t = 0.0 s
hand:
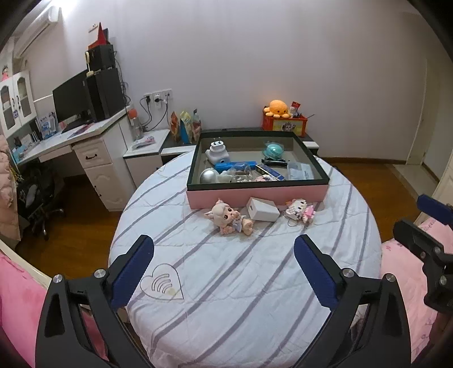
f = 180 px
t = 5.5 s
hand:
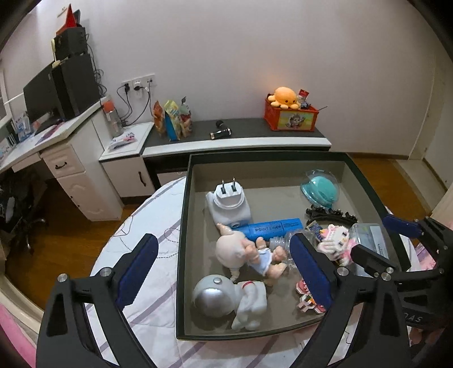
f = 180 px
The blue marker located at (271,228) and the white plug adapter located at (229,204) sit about 6.3 cm from each other.
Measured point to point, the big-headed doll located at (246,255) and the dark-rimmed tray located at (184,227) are 7.0 cm apart.
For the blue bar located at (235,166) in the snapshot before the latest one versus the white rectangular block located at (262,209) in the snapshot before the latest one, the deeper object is the blue bar.
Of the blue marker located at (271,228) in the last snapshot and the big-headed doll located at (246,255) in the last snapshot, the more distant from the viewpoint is the blue marker.
